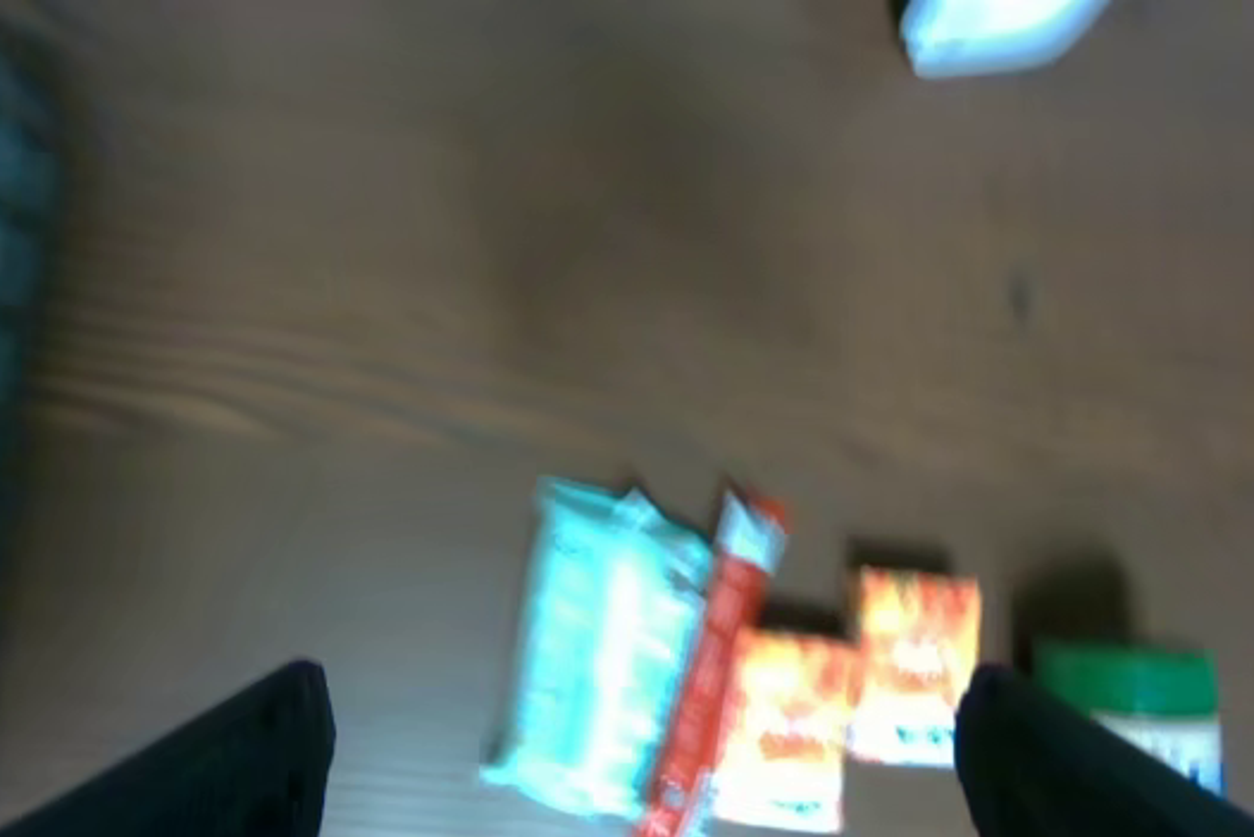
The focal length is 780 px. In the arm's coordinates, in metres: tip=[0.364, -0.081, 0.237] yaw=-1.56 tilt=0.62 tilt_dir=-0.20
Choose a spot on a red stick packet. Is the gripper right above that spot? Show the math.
Red stick packet: at (752, 535)
Where the gripper would land: (549, 595)
Offset right in the picture ≈ 0.086 m
Offset up in the picture ≈ 0.025 m
Picture right, in the arm's axes = (cos(yaw), sin(yaw)) = (cos(-1.56), sin(-1.56)) = (0.011, -1.000)
Picture up, in the arm's axes = (-sin(yaw), cos(yaw)) = (1.000, 0.011)
Move = offset right * picture right + offset up * picture up = 0.086 * (0.011, -1.000) + 0.025 * (1.000, 0.011) = (0.026, -0.086) m
Target = tip + move = (0.364, -0.081) + (0.026, -0.086) = (0.390, -0.167) m
Distance to move = sqrt(0.026^2 + (-0.086)^2) = 0.090 m
Lined up (within 0.02 m)? 0.090 >= 0.02, so no
